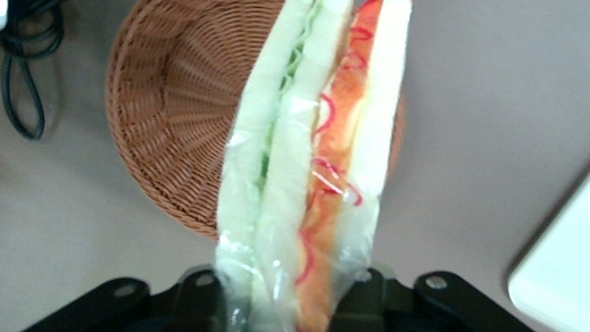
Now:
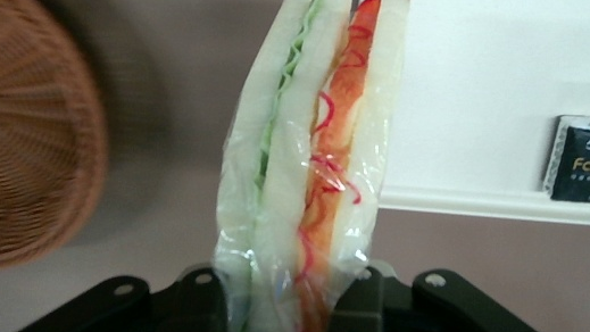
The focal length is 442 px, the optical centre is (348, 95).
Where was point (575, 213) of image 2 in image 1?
out of view
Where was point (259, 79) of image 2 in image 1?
moved
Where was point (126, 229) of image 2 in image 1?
hidden
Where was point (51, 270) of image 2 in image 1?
hidden
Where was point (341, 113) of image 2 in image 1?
moved
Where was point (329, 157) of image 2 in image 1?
moved
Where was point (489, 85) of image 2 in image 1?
out of view
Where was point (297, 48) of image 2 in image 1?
moved
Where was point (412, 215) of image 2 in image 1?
[538, 324]
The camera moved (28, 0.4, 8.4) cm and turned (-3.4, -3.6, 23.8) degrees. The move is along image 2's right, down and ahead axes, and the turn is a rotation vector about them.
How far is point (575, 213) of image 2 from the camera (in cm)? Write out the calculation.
In image 1: out of view, so can't triangulate
Depth by eye ~ 42.3 cm
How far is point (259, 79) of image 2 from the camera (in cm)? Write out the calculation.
In image 1: it moved, so can't triangulate
Depth by eye ~ 14.3 cm
